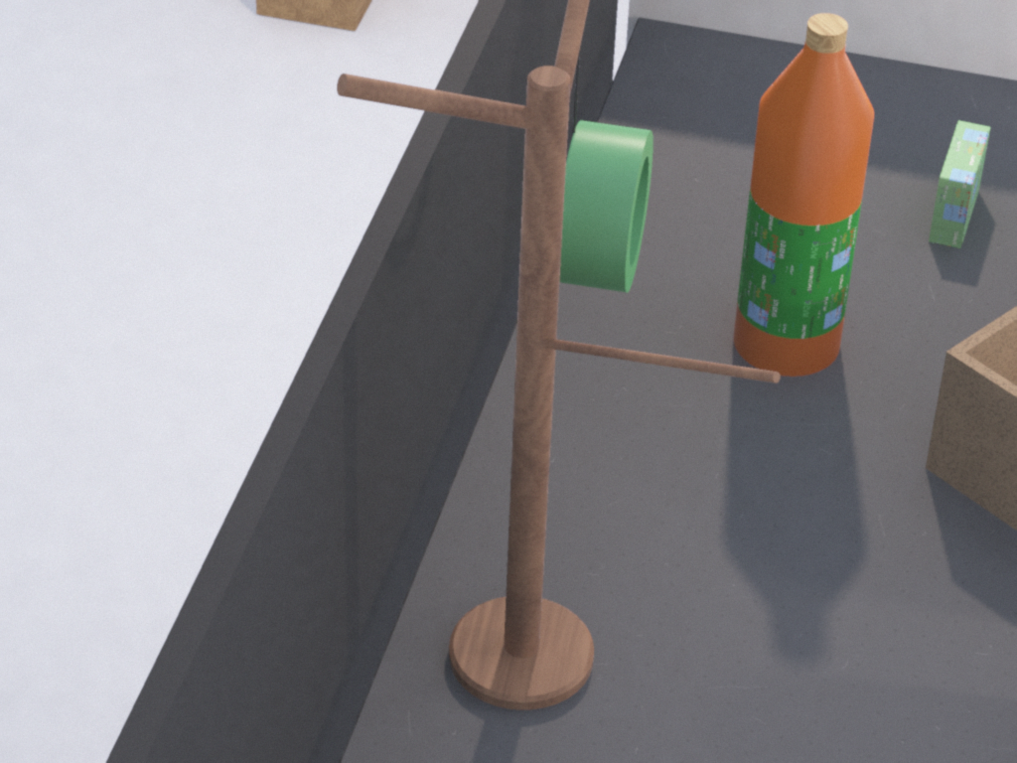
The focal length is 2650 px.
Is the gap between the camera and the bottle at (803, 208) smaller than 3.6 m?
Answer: Yep.
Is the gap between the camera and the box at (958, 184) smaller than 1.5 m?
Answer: Nope.
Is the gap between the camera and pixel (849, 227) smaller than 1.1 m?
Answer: Nope.
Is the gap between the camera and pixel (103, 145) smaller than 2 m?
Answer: Nope.
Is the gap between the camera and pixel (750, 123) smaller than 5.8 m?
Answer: Yep.
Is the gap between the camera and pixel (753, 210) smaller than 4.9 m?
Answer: Yep.
